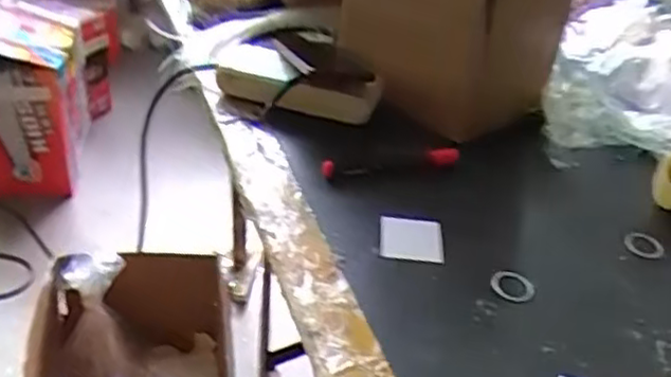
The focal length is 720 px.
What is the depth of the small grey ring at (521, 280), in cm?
59.3
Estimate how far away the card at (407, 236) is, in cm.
63.0
